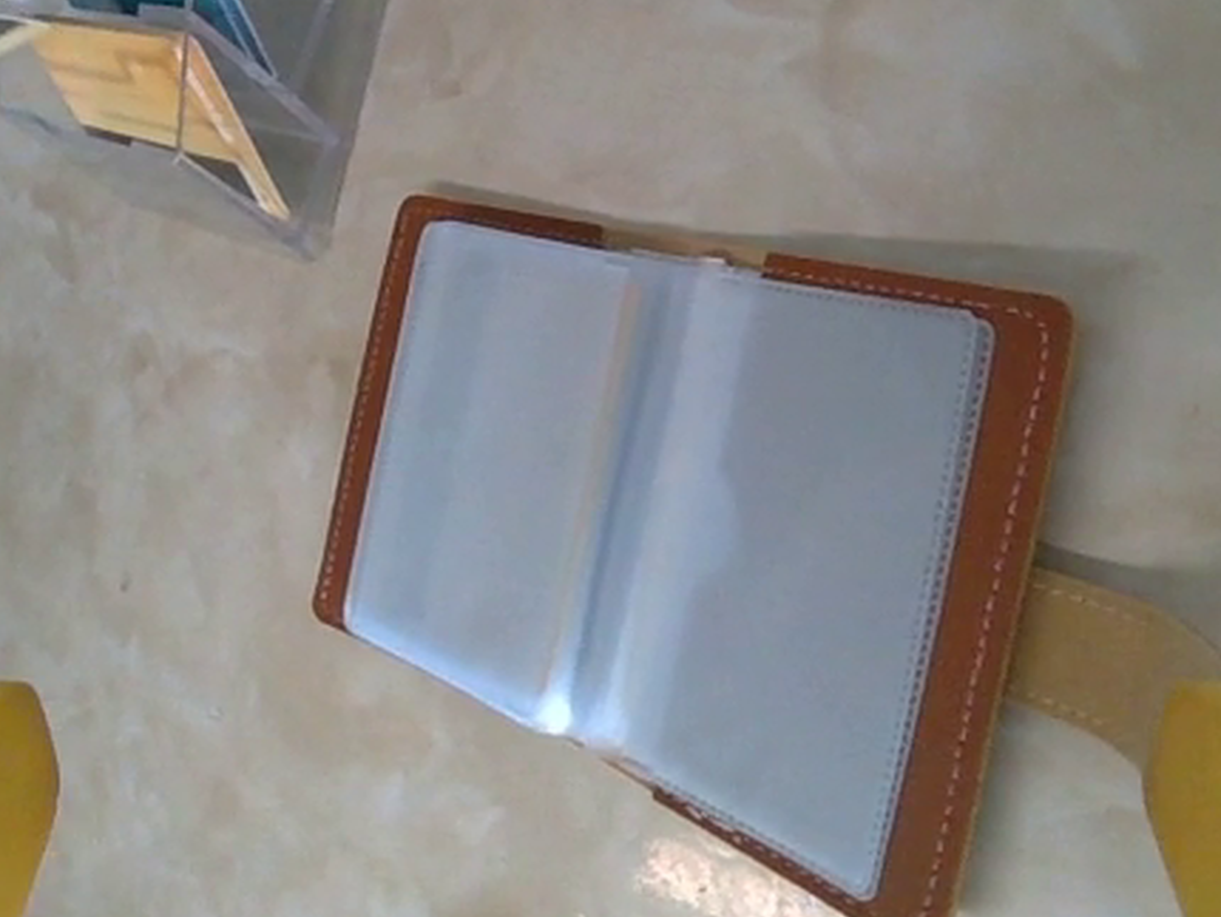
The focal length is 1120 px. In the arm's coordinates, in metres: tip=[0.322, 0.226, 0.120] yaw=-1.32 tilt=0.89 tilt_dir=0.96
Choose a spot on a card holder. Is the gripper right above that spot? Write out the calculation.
Card holder: at (682, 506)
Where the gripper would land: (999, 640)
Error right in the image ≈ -0.058 m
Error up in the image ≈ 0.020 m
Image right, in the arm's axes = (cos(yaw), sin(yaw)) = (cos(-1.32), sin(-1.32)) = (0.248, -0.969)
Image up, in the arm's axes = (-sin(yaw), cos(yaw)) = (0.969, 0.248)
Move = error right × image right + error up × image up = -0.058 × (0.248, -0.969) + 0.020 × (0.969, 0.248) = (0.005, 0.061) m
New position = tip + move = (0.322, 0.226) + (0.005, 0.061) = (0.327, 0.287) m
Length of the move = √(0.005² + 0.061²) = 0.061 m
Lined up (within 0.02 m)? 0.061 ≥ 0.02, so no
